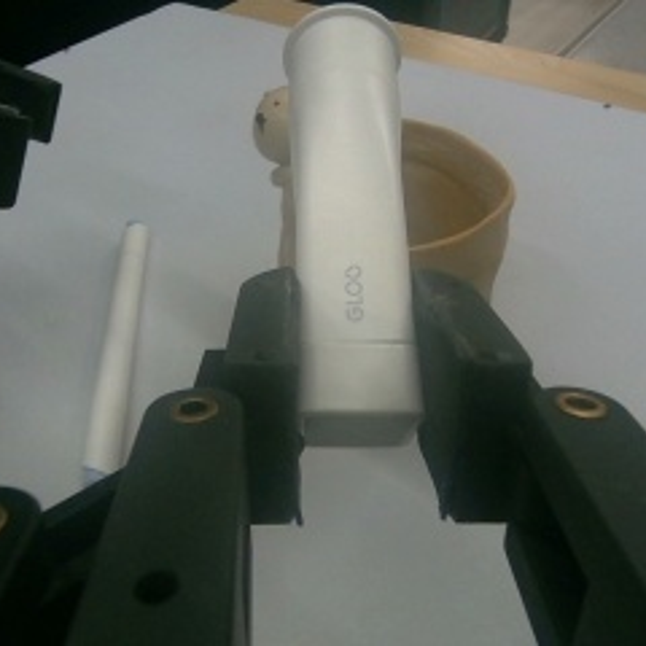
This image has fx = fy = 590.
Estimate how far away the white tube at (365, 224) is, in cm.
9.1
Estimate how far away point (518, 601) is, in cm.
16.8
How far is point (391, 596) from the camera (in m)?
0.171
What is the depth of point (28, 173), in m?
0.350
